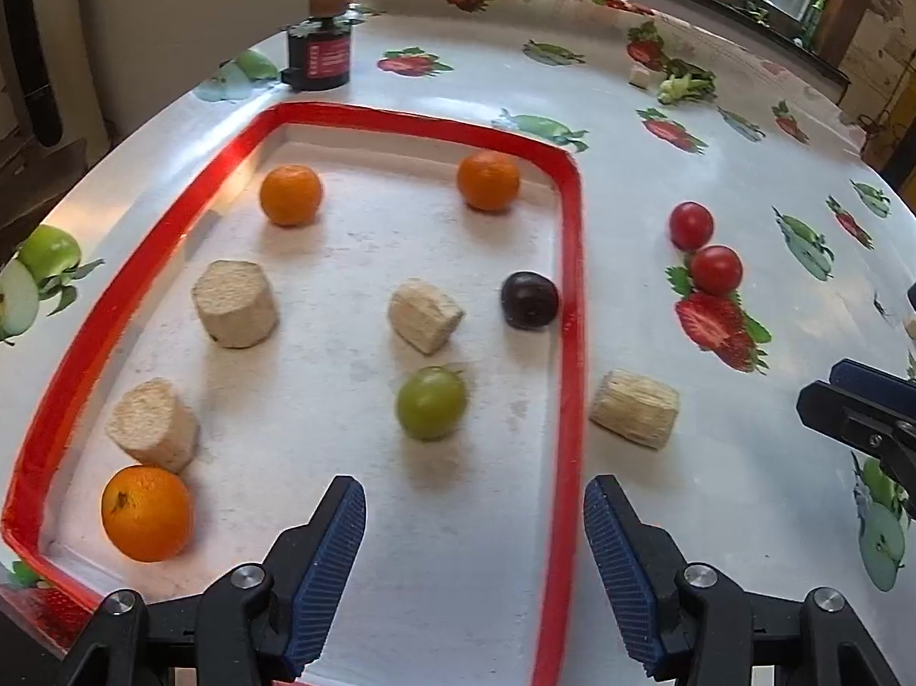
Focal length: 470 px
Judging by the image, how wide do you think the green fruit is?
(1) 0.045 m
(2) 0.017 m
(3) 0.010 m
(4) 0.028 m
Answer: 4
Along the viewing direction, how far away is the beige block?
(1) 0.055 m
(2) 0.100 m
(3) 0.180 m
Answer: 3
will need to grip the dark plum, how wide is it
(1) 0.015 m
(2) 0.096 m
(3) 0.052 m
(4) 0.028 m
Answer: 4
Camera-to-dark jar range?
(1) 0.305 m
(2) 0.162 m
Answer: 1
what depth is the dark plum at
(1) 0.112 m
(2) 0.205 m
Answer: 2
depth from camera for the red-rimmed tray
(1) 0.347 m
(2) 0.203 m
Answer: 2
